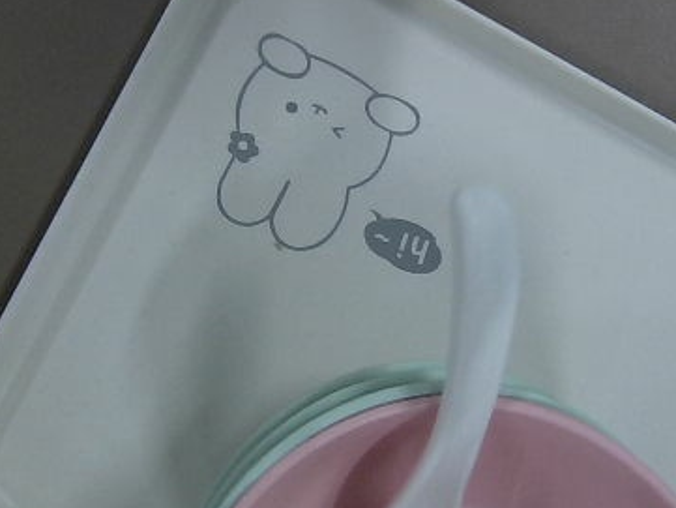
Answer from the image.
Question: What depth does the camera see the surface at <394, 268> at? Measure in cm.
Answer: 29.8 centimeters

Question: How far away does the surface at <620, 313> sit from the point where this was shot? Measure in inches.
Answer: 12.0 inches

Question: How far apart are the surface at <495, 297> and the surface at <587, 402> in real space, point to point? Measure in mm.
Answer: 52 millimeters

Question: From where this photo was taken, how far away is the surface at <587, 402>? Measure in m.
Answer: 0.304 meters

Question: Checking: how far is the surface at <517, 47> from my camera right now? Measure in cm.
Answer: 29.6 centimeters

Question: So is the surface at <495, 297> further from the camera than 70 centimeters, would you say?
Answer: no

